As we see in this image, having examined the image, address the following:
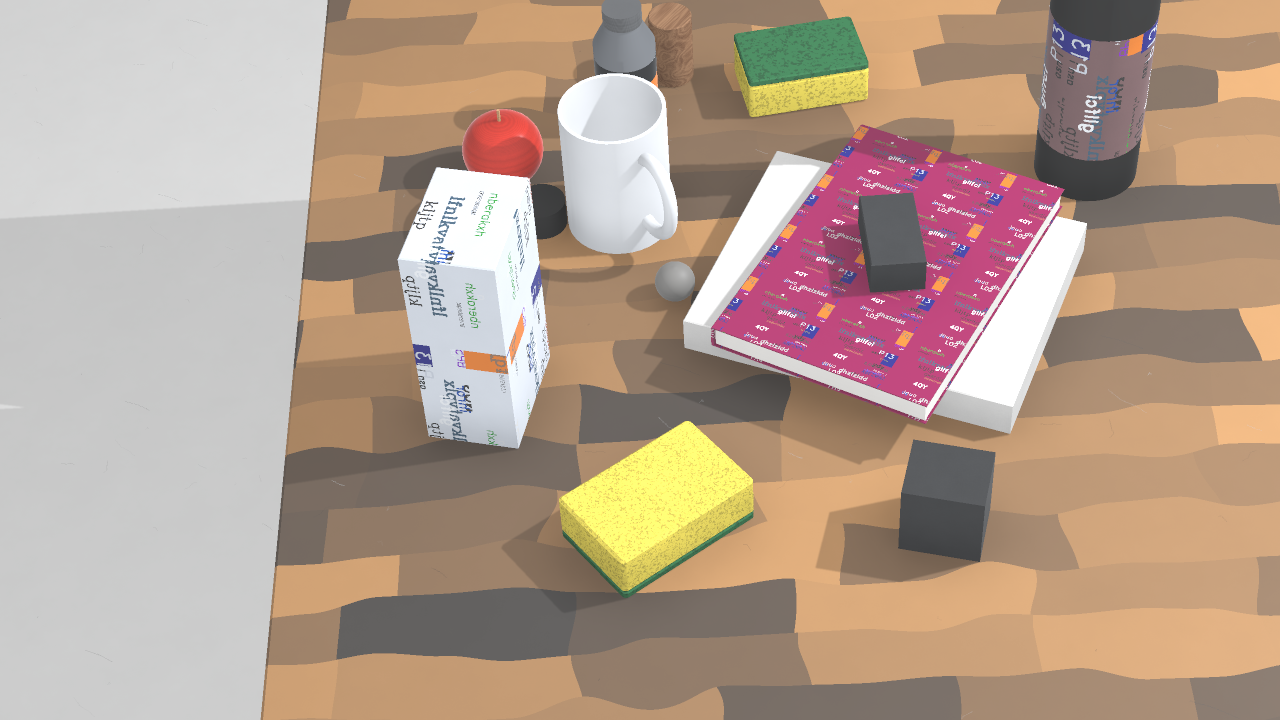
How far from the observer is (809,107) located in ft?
5.82

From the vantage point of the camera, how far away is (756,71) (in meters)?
1.75

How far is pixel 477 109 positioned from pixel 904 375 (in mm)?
463

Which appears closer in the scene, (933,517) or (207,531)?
(933,517)

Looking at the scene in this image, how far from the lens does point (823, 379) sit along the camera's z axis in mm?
1535

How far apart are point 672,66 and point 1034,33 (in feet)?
0.97

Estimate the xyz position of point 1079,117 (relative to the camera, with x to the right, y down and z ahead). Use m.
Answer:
(0.315, -0.174, 1.636)

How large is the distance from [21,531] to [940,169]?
1.29 metres

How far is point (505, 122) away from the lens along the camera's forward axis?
1698 mm

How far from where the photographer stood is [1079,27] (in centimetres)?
158.1

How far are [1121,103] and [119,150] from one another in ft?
5.47

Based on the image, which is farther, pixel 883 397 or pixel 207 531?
pixel 207 531

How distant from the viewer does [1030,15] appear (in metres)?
1.84

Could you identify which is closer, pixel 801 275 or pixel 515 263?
pixel 515 263

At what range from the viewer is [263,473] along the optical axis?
2.55 m

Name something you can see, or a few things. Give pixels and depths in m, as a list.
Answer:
- sponge [801,66]: 1.755 m

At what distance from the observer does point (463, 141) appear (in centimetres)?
171.1

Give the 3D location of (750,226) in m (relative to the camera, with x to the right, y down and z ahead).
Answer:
(0.080, -0.096, 1.648)
